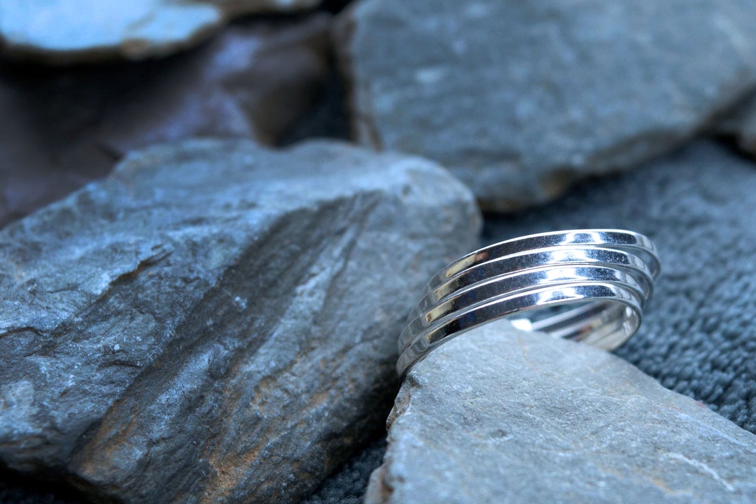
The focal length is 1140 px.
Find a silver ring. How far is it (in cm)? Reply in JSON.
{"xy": [540, 290], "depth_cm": 9.4}
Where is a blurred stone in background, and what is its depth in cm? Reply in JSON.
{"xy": [102, 108], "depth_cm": 12.5}
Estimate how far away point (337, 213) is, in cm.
10.1
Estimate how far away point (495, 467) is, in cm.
8.2
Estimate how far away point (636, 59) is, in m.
0.123
